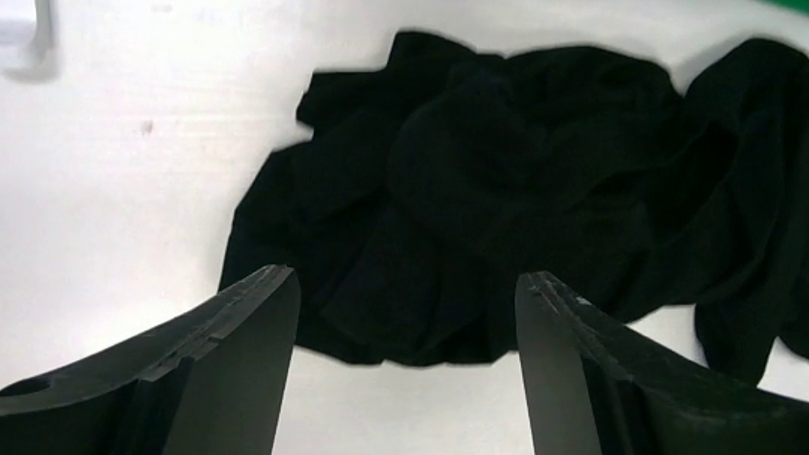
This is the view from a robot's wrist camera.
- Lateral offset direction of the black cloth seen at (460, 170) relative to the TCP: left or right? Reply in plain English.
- To bring the tool in line with the black cloth, nudge it right.
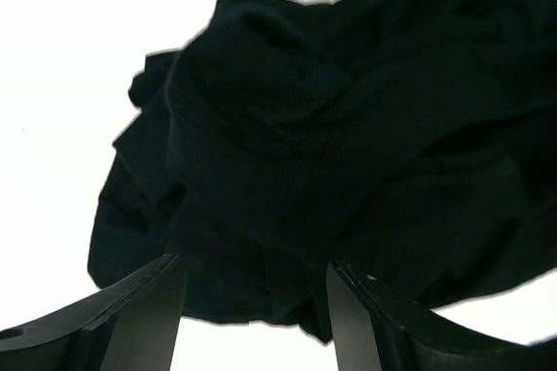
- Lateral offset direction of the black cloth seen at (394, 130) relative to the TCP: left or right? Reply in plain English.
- To bring the tool in line with the black cloth, nudge it right.
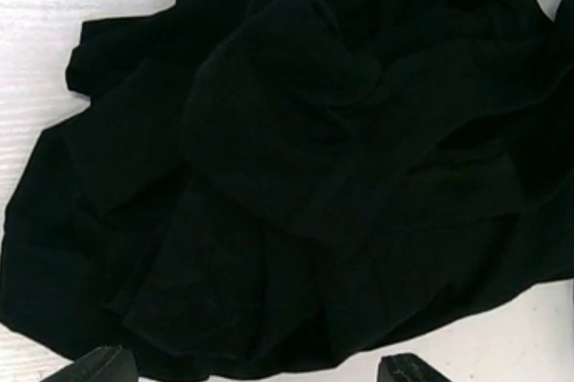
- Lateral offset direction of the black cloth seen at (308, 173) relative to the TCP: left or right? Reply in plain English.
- To bring the tool in line with the black cloth, nudge it right.
